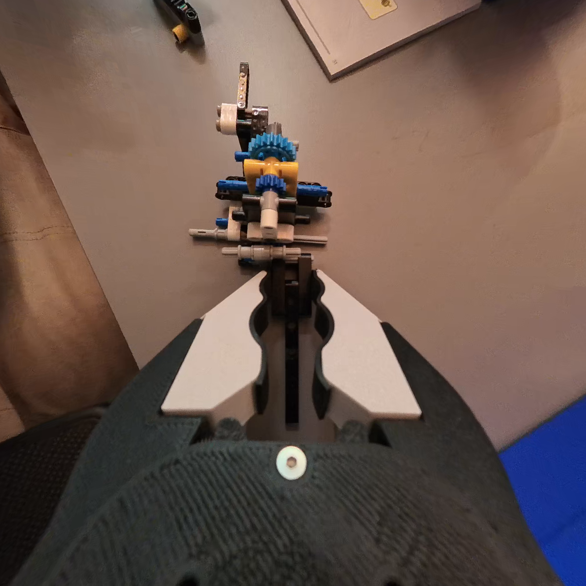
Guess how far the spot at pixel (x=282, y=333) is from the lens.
About 6.1 in.
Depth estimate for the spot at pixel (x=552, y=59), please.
About 7.1 in.
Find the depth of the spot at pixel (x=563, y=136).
About 6.9 in.
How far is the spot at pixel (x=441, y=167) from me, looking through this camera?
About 6.7 in.
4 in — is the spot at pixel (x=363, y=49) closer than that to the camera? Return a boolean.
False
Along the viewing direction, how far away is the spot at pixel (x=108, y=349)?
About 8.1 in.
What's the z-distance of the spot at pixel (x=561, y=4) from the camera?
About 7.2 in.
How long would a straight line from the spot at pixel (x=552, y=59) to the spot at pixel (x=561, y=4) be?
About 1.8 in.
